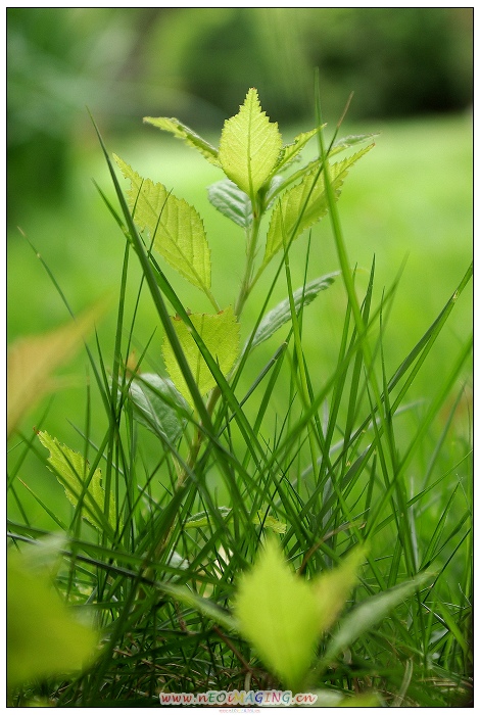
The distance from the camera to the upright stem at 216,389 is 309 millimetres.
